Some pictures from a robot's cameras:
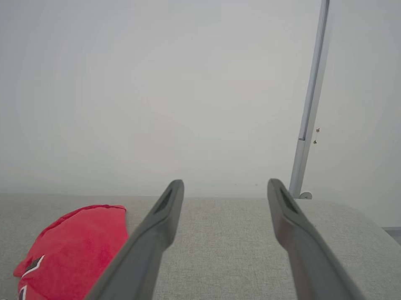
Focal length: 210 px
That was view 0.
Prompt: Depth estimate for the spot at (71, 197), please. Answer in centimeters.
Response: Roughly 48.5 cm.

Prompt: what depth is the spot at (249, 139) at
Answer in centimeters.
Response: Around 58.3 cm.

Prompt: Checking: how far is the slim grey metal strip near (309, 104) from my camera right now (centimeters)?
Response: Depth: 55.0 cm.

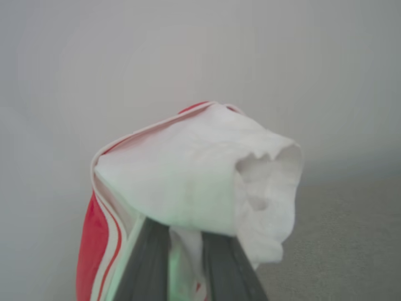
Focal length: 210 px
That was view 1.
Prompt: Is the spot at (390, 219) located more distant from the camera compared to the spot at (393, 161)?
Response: No

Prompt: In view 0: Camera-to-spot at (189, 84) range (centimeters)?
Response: Somewhere near 53.3 cm.

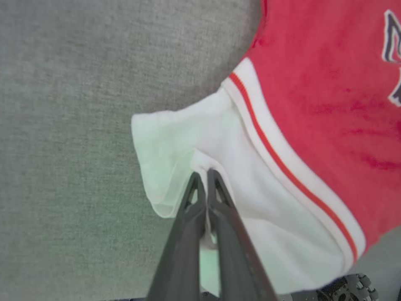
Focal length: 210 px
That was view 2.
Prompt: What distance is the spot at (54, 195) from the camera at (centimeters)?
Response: The camera is 10.4 cm from the spot at (54, 195).

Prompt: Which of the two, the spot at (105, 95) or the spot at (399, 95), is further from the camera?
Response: The spot at (399, 95), it's more distant.

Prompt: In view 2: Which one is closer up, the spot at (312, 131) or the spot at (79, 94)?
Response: The spot at (79, 94), it seems.

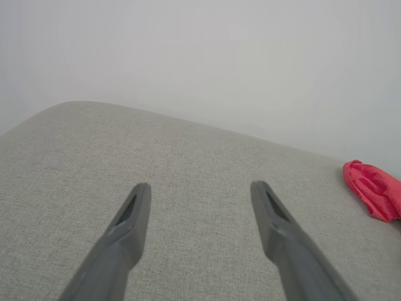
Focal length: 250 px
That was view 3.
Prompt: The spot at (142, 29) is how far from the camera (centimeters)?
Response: Roughly 57.1 cm from the viewpoint.

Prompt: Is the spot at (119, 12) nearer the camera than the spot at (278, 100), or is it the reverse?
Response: the spot at (119, 12)

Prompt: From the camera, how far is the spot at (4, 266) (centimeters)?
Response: Approximately 20.5 cm.

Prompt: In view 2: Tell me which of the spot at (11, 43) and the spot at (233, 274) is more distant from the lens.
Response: I think the spot at (11, 43).

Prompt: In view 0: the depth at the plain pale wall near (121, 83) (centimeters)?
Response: I'd say 53.5 cm.

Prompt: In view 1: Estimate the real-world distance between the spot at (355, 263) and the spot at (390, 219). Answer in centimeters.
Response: roughly 11.6 cm

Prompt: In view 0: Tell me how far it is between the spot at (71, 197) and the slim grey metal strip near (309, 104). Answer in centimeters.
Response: I'd say 63.4 cm.

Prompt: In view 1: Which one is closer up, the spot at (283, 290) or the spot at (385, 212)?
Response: The spot at (283, 290) is closer.

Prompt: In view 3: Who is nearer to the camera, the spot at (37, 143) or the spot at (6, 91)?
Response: That's the spot at (37, 143).

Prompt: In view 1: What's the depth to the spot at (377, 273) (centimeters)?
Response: The spot at (377, 273) sits about 33.0 cm away.

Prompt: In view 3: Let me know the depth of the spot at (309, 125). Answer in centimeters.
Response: The depth is 67.4 cm.

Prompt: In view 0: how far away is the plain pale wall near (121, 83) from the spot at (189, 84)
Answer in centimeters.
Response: My estimate is 16.8 cm.

